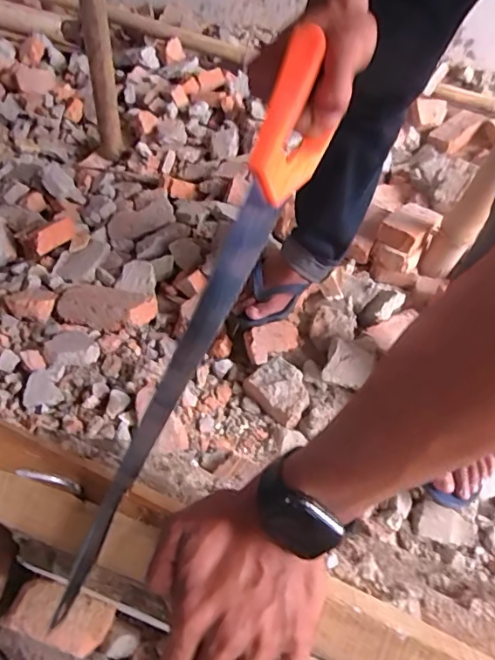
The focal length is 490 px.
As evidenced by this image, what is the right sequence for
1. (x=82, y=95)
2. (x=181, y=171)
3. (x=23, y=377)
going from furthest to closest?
1. (x=82, y=95)
2. (x=181, y=171)
3. (x=23, y=377)

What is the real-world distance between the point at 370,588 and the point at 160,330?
2.006 ft

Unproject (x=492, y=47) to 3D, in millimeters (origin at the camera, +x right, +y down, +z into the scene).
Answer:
(793, -915, 1585)

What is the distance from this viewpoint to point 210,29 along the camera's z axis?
6.092ft

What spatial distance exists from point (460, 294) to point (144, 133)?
1.271 meters

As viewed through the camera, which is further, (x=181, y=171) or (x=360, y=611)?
(x=181, y=171)

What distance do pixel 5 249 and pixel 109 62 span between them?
0.529 meters

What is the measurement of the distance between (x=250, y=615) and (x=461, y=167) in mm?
1081

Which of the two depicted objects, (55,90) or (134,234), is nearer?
(134,234)

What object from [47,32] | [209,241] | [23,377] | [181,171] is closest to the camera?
[23,377]

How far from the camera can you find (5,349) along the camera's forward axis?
2.619ft

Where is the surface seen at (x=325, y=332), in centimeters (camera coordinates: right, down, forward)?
(13.7, 0.4, 87.2)

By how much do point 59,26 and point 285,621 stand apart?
1914 millimetres

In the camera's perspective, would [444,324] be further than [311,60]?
No

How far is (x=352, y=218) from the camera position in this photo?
80.2cm

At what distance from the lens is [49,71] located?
161.3 centimetres

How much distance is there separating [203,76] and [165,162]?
340 mm

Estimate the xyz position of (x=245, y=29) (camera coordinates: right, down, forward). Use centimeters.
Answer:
(-0.6, -110.3, 179.1)

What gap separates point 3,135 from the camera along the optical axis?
1.315 m

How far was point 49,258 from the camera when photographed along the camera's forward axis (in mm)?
972

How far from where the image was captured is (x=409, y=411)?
0.253 m

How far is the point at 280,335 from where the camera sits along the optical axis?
0.841 m

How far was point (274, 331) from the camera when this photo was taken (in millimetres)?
839
